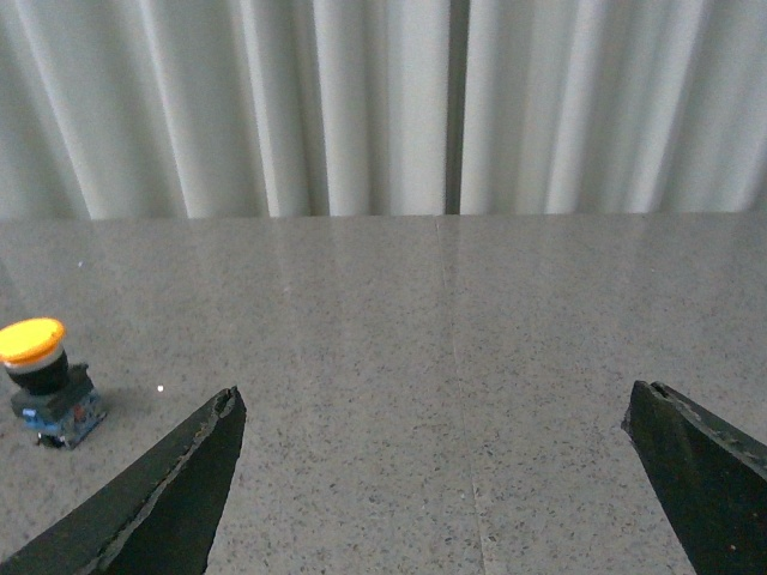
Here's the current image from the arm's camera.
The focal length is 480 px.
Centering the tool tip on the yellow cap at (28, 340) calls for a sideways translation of 0.21 meters left.
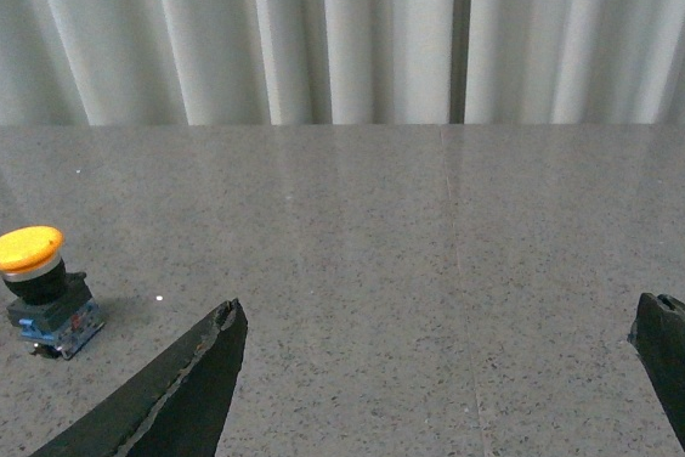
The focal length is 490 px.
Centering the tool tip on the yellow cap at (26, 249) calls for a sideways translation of 0.20 meters left.
